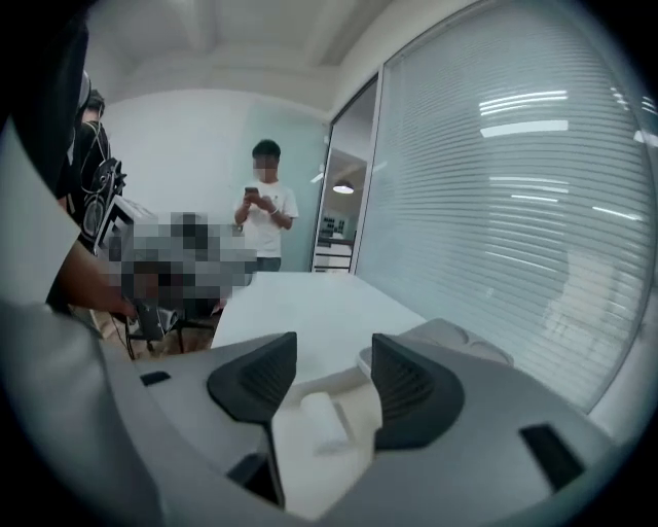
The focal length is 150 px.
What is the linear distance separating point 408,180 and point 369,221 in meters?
0.290

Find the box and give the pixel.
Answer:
(309, 453)

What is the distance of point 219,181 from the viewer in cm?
113.0

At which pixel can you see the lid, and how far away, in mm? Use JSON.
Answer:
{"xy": [453, 339], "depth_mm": 228}

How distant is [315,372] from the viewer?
241mm

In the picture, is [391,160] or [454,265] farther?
[391,160]

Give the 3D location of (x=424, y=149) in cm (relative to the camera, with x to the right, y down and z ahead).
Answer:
(36.0, -42.8, 47.4)

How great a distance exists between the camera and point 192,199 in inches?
42.09

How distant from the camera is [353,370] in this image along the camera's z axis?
192mm

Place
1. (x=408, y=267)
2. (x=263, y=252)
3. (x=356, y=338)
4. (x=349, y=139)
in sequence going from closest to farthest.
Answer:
(x=356, y=338), (x=408, y=267), (x=263, y=252), (x=349, y=139)

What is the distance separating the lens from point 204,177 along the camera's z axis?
1.061 m

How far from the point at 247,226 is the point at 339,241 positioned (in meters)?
1.511

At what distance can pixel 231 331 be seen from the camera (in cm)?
29.7

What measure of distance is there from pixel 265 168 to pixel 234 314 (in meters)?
1.117

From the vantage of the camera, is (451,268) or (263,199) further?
(263,199)

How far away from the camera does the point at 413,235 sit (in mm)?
539

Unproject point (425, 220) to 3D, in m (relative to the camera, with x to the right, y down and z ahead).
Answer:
(0.334, -0.139, 0.494)

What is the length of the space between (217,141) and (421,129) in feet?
5.251

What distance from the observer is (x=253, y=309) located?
407mm
